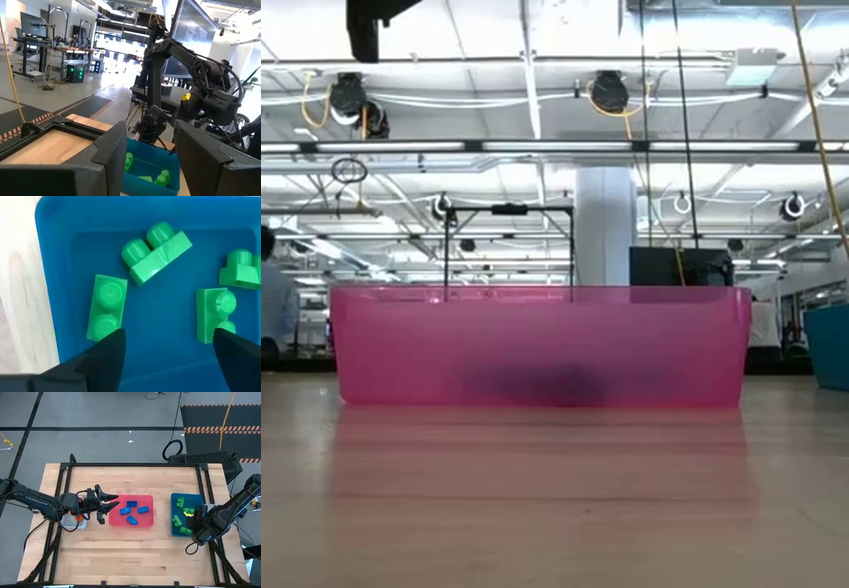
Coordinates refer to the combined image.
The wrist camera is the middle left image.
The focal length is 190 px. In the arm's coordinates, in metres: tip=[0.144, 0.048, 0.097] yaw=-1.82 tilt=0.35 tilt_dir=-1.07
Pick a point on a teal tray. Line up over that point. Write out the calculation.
Teal tray: at (56, 284)
Going straight down, the gripper lands at: (136, 308)
Offset right in the image ≈ -0.072 m
Offset up in the image ≈ 0.028 m
Image right, in the arm's axes = (cos(yaw), sin(yaw)) = (cos(-1.82), sin(-1.82)) = (-0.247, -0.969)
Image up, in the arm's axes = (-sin(yaw), cos(yaw)) = (0.969, -0.247)
Move = offset right × image right + offset up × image up = -0.072 × (-0.247, -0.969) + 0.028 × (0.969, -0.247) = (0.045, 0.063) m
Target = tip + move = (0.144, 0.048) + (0.045, 0.063) = (0.189, 0.111) m
Length of the move = √(0.045² + 0.063²) = 0.077 m
Lined up before moving (within 0.02 m)? 0.077 ≥ 0.02, so no
